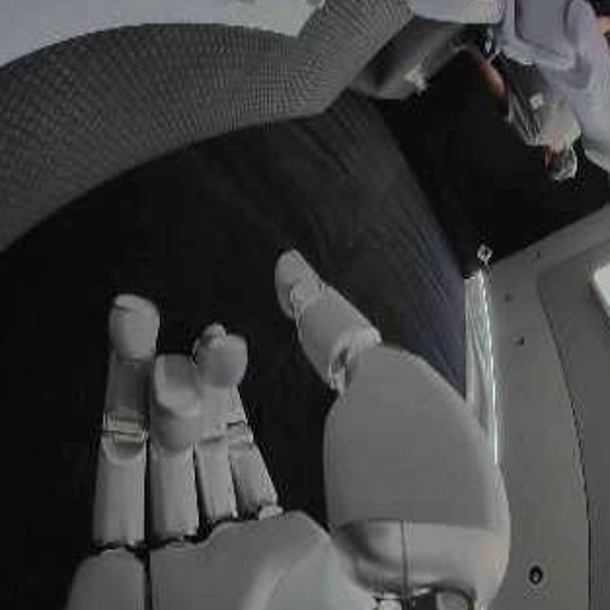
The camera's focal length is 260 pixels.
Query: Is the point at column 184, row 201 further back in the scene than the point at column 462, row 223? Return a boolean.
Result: False
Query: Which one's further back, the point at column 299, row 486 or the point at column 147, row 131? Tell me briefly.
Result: That would be the point at column 299, row 486.
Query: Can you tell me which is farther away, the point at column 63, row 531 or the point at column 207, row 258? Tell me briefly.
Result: Looks like the point at column 207, row 258.
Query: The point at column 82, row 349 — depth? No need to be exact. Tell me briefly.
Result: About 370 mm from the camera.
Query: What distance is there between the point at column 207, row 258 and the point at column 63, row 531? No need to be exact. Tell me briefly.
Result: My estimate is 544 mm.
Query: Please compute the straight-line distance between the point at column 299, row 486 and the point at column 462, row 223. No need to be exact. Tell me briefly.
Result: It's about 1971 mm.
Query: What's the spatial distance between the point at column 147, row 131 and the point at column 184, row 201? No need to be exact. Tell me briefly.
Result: That's roughly 370 mm.
